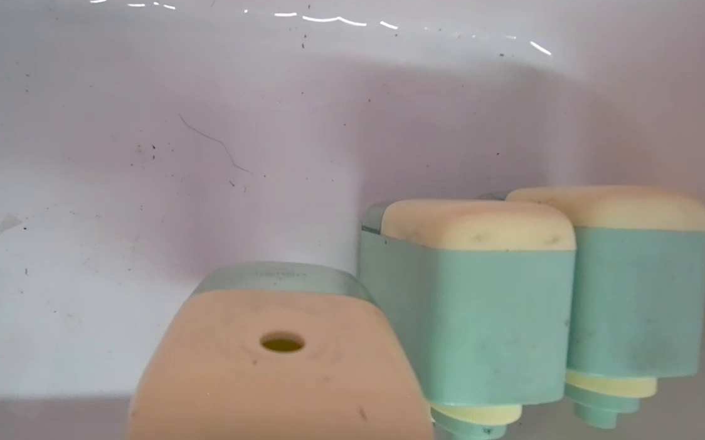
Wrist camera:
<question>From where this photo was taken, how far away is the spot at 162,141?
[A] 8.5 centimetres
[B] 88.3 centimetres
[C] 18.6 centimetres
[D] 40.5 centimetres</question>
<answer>[C]</answer>
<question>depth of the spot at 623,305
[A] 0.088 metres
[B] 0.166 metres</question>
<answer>[B]</answer>
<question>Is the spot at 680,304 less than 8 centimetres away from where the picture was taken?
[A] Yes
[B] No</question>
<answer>[B]</answer>
